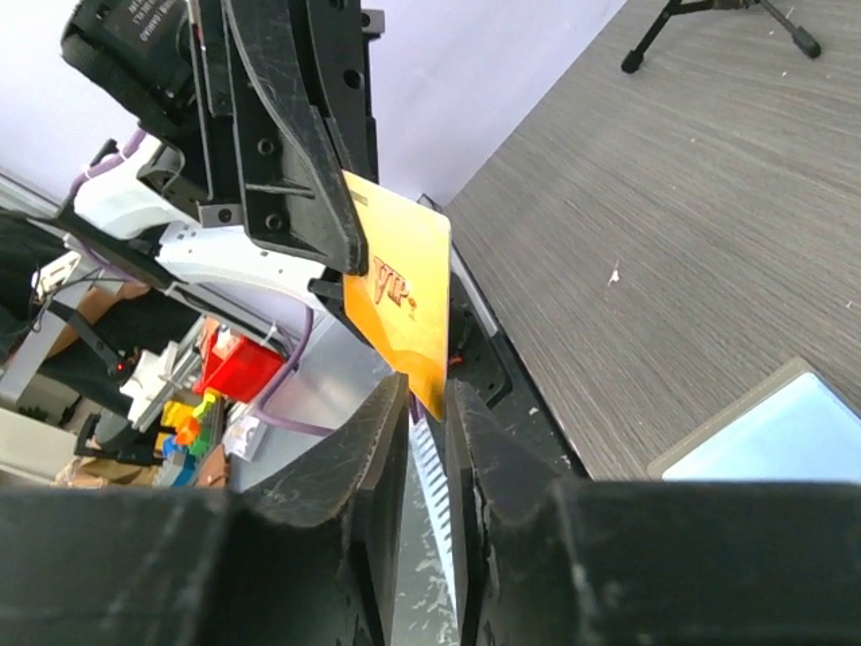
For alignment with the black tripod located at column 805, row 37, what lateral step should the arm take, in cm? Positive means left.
-26.4
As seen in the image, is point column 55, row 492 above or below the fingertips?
Below
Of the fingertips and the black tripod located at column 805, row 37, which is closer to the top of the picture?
The black tripod located at column 805, row 37
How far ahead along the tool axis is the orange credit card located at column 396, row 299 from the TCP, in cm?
3.0
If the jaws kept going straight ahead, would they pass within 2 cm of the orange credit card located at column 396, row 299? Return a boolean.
True
